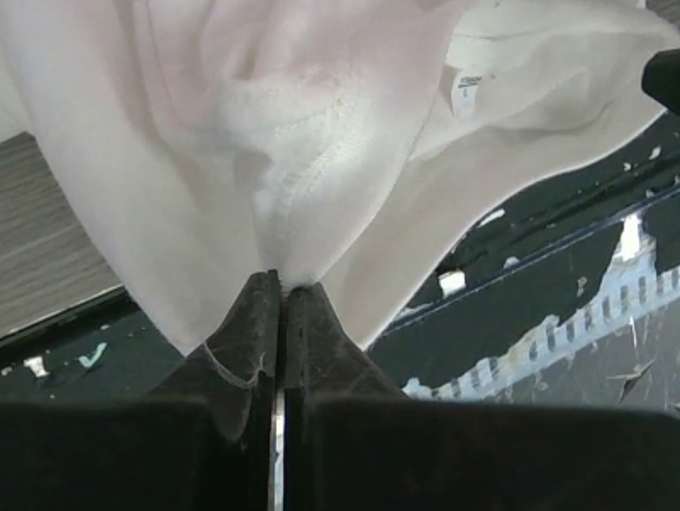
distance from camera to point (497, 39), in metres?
I'd say 0.202 metres.
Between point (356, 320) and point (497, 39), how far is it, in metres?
Estimated: 0.096 metres.
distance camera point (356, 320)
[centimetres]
Roughly 17.8 centimetres from the viewpoint.
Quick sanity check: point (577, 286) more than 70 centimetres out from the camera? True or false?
false
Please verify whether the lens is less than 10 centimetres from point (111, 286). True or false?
false
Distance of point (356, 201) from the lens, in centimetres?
Its depth is about 15.3 centimetres.
